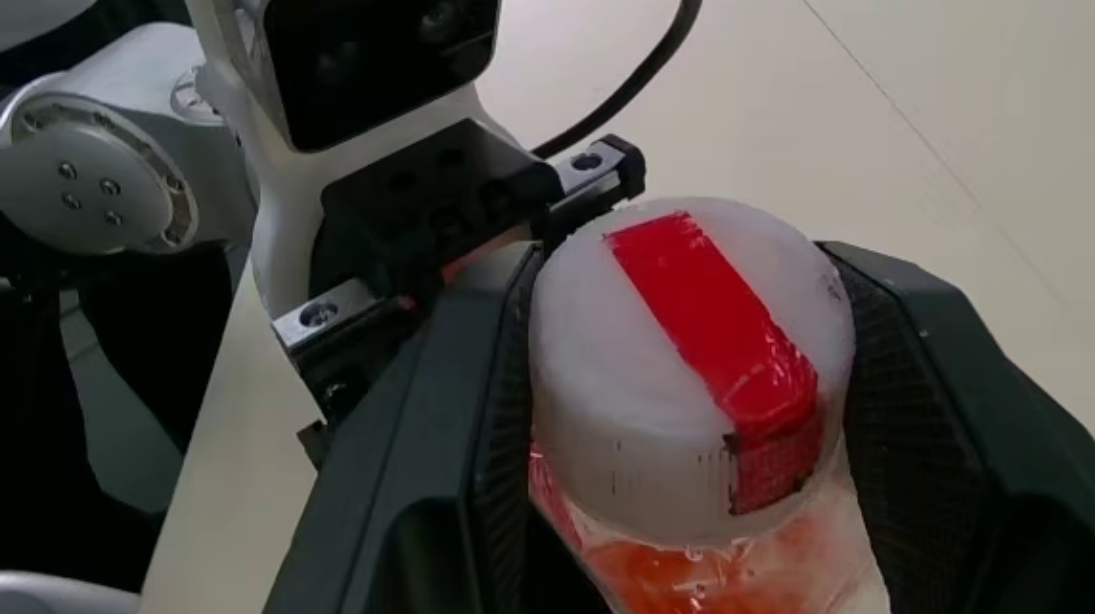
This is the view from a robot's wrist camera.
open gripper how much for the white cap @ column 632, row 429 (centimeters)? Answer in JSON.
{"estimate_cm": 3.4}
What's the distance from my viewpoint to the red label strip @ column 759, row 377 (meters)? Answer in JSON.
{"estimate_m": 0.077}
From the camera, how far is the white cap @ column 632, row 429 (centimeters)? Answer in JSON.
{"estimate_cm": 7.5}
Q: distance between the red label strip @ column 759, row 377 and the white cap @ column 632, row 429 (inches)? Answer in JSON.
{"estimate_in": 0.5}
